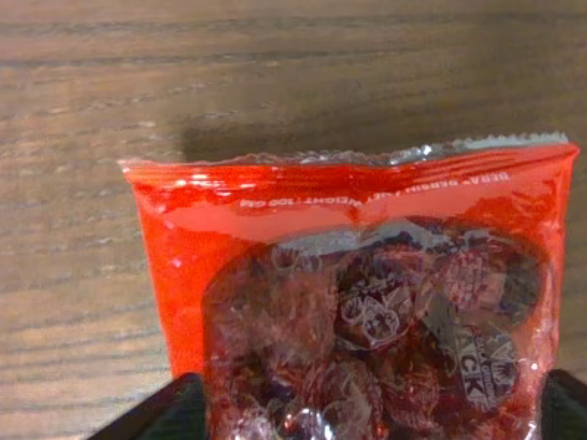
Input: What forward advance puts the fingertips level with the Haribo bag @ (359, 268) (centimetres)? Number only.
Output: 1.9
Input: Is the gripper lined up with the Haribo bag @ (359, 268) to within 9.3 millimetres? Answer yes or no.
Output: No
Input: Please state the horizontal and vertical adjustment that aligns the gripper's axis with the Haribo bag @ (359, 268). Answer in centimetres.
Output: left: 0.1, then up: 2.2
